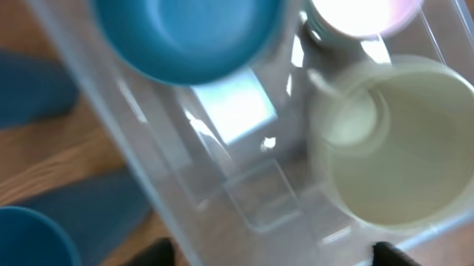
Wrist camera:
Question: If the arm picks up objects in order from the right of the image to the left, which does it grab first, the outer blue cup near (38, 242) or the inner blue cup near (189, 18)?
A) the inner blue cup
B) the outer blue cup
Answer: A) the inner blue cup

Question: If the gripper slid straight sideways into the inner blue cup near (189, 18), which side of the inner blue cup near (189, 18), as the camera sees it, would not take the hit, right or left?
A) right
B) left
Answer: B) left

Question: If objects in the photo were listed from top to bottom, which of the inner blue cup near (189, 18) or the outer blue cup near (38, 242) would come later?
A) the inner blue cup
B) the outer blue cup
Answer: B) the outer blue cup

